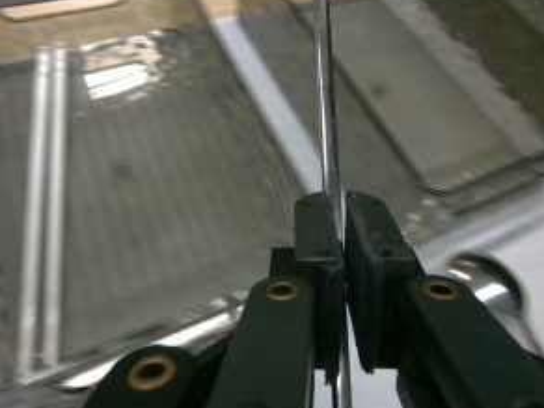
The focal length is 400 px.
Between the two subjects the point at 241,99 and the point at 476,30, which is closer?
the point at 241,99

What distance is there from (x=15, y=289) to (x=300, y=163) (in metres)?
0.18

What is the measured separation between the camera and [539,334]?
228mm

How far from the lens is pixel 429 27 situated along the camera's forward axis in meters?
0.35

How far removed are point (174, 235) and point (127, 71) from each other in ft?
0.48

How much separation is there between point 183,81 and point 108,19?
0.08 m

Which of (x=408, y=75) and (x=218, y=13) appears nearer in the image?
(x=408, y=75)

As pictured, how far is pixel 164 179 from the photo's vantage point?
267 millimetres

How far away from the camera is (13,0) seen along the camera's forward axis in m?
0.28

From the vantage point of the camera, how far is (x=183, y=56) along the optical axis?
0.33 m

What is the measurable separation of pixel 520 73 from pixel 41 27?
352 millimetres

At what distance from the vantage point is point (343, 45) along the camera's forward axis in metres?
0.35

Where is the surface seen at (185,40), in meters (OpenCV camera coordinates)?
(-0.070, -0.135, 0.334)

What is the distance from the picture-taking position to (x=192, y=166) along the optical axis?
0.27 meters

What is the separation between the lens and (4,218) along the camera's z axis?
247 millimetres

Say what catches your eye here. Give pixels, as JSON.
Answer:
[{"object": "spoon", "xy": [481, 285]}]

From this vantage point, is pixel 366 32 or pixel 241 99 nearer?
pixel 241 99

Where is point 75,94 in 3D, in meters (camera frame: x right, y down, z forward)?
(-0.141, -0.080, 0.300)
